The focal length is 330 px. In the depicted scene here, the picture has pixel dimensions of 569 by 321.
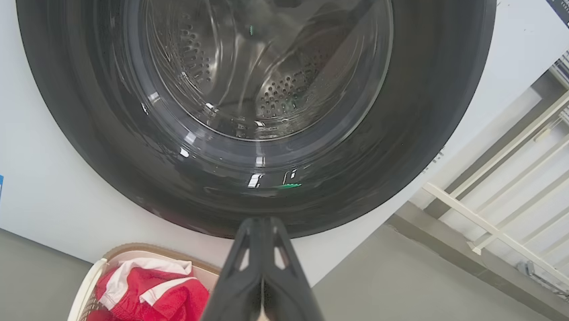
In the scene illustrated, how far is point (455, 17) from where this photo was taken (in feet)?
1.22

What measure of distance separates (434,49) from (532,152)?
1.50 m

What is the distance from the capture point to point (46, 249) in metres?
0.50

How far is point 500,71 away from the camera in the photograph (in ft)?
1.37

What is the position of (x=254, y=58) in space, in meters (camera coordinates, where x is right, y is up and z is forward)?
(-0.039, 0.135, 0.449)

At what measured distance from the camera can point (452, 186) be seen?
1615mm

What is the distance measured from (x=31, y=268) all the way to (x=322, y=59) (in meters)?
0.54

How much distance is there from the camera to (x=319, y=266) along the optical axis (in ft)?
1.78

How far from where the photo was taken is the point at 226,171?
49.0 cm

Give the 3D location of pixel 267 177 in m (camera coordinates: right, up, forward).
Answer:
(-0.025, -0.028, 0.492)

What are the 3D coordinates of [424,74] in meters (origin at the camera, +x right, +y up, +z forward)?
(0.167, 0.101, 0.407)

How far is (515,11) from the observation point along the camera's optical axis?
15.38 inches

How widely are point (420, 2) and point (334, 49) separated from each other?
0.348 ft

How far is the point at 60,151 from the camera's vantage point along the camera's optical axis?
0.43m

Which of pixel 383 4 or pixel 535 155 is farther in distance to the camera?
pixel 535 155

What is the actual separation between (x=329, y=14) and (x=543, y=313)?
217.5 cm

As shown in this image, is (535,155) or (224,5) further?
(535,155)

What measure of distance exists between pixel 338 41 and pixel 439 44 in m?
0.12

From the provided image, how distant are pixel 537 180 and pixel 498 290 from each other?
58.2 centimetres

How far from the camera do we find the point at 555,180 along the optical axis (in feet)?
5.23
